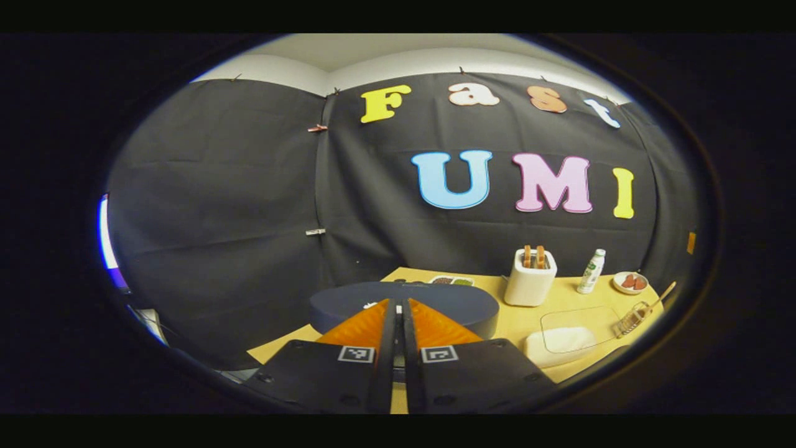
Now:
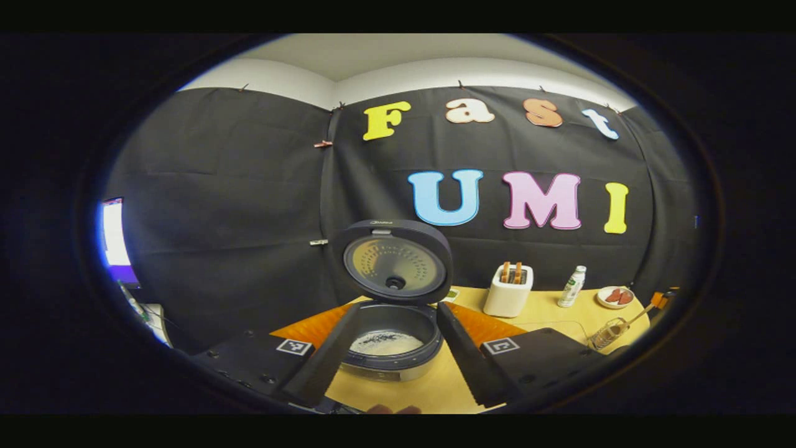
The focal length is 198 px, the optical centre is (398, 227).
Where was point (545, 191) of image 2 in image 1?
[556, 174]
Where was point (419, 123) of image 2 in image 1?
[421, 105]
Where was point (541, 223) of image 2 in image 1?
[553, 205]
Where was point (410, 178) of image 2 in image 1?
[414, 159]
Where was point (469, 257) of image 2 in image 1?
[480, 243]
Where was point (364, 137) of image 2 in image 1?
[362, 119]
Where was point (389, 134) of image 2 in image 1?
[389, 116]
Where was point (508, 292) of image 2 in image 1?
[532, 278]
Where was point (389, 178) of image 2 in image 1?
[391, 160]
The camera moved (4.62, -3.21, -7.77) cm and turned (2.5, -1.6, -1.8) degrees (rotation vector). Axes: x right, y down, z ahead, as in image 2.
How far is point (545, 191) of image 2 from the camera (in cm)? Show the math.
Same point in image 1: (556, 174)
Lens distortion: too large to triangulate
Depth ≈ 68.4 cm
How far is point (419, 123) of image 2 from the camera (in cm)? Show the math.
Same point in image 1: (421, 105)
Lens distortion: too large to triangulate
Depth ≈ 87.7 cm
